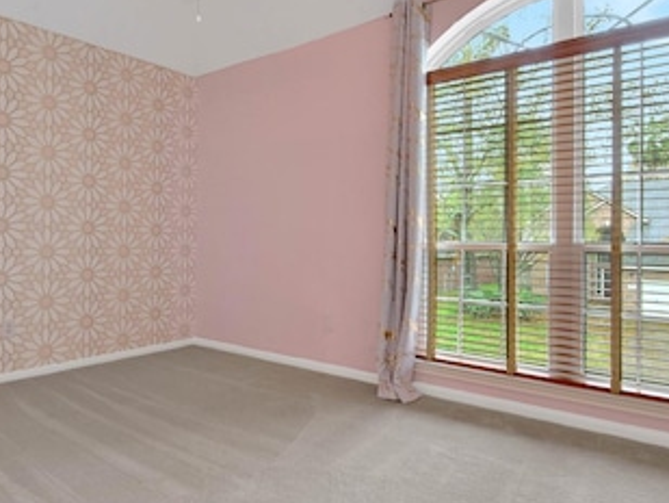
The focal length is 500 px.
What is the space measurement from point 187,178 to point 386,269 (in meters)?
2.25

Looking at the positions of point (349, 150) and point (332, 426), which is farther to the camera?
point (349, 150)

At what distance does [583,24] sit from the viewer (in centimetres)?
296

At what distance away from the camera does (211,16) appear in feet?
13.2

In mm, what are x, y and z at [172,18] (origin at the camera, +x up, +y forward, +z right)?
(1951, 4026, -1392)

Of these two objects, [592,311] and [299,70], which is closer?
[592,311]

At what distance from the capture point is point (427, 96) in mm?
3420

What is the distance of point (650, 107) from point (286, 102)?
2399 millimetres

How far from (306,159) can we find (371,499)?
2574 mm

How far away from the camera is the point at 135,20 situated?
12.4 feet

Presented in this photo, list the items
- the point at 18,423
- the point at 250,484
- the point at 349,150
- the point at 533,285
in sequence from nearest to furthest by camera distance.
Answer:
the point at 250,484
the point at 18,423
the point at 533,285
the point at 349,150

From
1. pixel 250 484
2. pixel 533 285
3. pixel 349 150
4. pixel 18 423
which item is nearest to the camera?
pixel 250 484

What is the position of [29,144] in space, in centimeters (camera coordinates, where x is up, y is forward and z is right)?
(76, 331, -219)

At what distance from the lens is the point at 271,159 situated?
411cm

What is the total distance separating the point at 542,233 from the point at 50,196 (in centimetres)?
331

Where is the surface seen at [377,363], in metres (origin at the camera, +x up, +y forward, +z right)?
(-0.74, 3.41, 0.25)

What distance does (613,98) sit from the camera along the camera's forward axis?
281 centimetres

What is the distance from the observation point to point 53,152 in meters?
3.45

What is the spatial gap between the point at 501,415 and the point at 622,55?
2.05 metres

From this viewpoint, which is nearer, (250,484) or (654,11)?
(250,484)

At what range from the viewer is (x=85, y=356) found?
3.73 metres

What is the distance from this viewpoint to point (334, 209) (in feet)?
12.4

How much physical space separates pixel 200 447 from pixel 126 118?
9.15 feet
